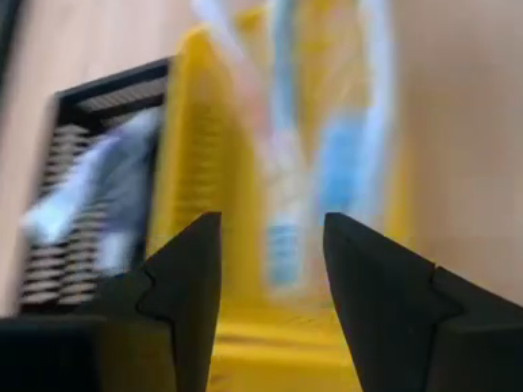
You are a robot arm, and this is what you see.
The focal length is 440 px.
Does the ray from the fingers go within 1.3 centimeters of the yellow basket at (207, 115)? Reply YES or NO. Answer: NO
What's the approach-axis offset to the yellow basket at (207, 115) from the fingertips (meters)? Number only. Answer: 0.137
